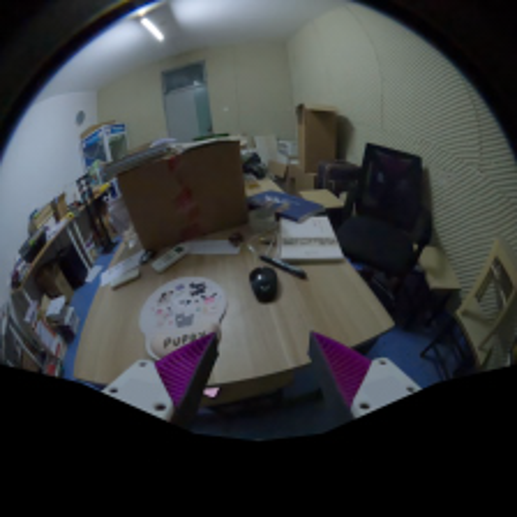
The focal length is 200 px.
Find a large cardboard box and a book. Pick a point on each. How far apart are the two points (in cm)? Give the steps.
Large cardboard box: at (195, 192), depth ~ 61.5 cm
Book: at (312, 238), depth ~ 60.3 cm
Offset in the image plane ~ 40.5 cm
Depth offset = 61.5 - 60.3 = 1.2 cm
Total distance = sqrt(offset in the image plane**2 + depth offset**2) = sqrt(40.5**2 + 1.2**2) = 40.5 cm
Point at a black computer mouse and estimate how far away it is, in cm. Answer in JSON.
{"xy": [264, 282], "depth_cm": 45.2}
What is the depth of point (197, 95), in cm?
268.7
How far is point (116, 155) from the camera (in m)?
2.851
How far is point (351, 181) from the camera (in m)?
1.730
